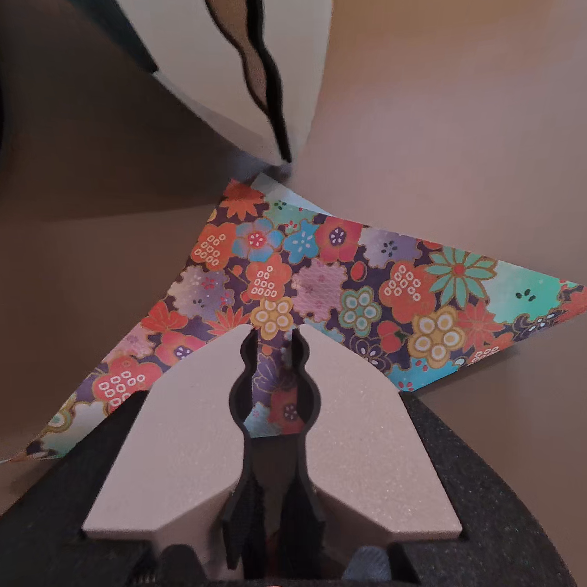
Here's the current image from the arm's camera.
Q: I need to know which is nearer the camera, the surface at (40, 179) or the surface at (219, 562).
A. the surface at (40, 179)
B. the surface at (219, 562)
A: B
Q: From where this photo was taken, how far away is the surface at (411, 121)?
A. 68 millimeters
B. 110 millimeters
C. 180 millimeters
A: C
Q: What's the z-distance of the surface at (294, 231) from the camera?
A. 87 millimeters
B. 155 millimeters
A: B
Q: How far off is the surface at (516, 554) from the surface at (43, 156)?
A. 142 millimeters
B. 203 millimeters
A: B
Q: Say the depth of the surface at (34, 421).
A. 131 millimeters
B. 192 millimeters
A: A
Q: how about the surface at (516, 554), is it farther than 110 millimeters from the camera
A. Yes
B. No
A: B
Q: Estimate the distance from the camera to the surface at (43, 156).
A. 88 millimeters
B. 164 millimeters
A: B
